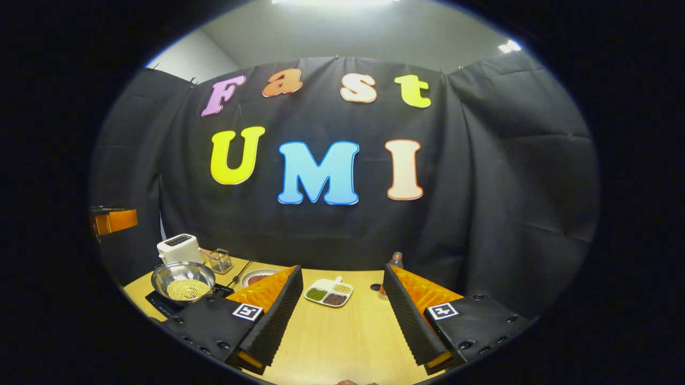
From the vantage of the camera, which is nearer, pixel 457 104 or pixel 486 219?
pixel 486 219

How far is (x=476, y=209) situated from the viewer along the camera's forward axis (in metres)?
0.596

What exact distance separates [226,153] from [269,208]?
424 mm

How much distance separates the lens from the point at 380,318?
15.83 inches

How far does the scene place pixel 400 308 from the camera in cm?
8.9

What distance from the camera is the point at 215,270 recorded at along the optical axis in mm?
535

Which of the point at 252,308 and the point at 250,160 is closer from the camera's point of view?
the point at 252,308

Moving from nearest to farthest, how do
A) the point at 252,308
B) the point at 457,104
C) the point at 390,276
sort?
the point at 252,308 < the point at 390,276 < the point at 457,104

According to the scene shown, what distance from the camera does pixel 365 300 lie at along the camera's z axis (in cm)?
51.2

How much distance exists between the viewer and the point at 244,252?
0.768m

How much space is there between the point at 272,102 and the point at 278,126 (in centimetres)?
18.1

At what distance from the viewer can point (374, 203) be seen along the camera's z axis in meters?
0.754

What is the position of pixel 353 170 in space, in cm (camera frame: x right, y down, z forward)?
(4.2, -13.1, 74.4)

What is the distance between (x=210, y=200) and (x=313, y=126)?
714mm

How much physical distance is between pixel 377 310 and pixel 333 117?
90.9 centimetres

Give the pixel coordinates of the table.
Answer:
(332, 342)

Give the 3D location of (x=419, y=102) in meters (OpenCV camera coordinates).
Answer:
(0.396, -0.560, 0.718)

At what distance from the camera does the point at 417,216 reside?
75.6 centimetres
